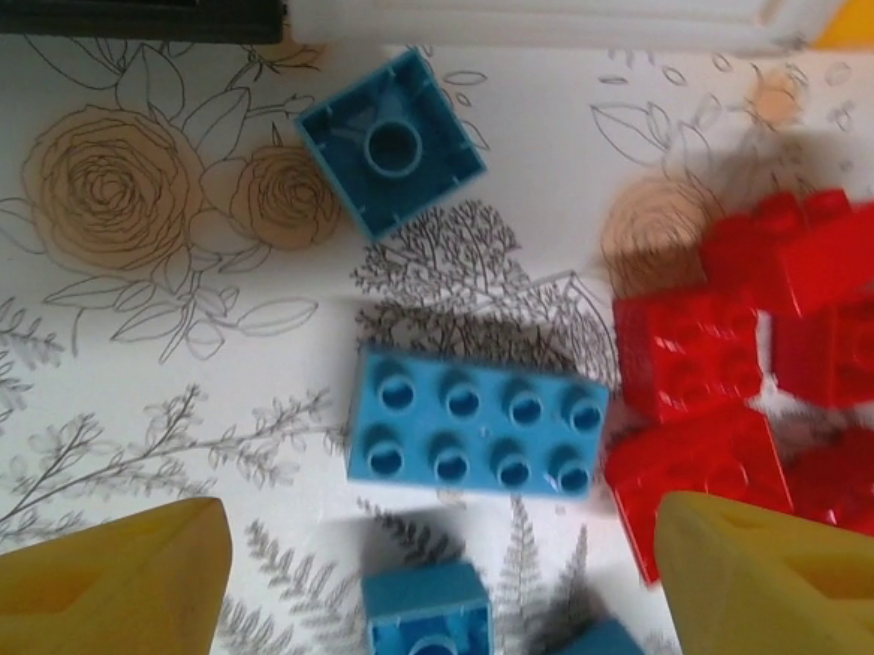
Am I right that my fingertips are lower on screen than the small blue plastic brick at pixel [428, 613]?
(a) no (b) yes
a
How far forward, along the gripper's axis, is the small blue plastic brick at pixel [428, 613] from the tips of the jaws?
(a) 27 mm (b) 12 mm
a
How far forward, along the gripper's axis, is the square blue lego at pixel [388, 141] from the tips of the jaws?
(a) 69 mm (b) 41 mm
a
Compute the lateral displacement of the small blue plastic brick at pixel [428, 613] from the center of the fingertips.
left 3 mm
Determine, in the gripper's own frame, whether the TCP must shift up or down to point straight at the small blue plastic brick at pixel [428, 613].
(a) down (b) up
a
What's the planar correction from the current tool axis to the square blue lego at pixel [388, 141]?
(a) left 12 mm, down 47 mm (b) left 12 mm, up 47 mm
b
